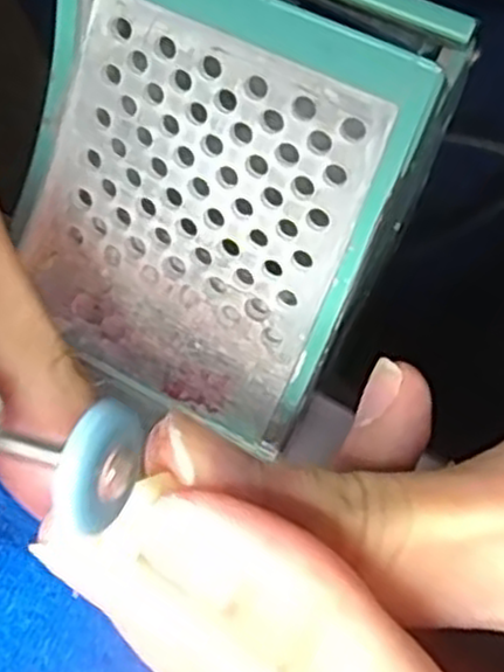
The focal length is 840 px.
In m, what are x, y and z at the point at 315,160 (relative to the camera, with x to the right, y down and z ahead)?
(0.012, -0.033, 0.154)

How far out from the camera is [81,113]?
0.168 m

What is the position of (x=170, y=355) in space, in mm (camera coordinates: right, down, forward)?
(-18, 3, 180)

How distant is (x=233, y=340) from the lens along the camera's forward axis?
181 mm

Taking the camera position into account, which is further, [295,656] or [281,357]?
[281,357]

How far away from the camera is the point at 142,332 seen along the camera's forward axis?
18.2cm

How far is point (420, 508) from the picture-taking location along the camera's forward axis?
116 mm

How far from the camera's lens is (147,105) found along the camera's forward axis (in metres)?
0.162

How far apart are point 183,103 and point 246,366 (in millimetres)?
57

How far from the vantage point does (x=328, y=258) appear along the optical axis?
163 millimetres

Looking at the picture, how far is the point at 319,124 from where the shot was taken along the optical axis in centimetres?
15.0

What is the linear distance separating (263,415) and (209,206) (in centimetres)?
4.4

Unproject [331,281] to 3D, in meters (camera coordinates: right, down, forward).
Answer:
(0.015, -0.012, 0.165)

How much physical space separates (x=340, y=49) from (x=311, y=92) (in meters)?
0.011

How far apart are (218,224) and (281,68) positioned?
0.121 ft

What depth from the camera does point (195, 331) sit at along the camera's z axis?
0.596 feet

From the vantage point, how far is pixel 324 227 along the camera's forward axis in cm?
16.0

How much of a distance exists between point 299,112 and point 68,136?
0.171ft

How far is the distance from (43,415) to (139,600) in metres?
0.026
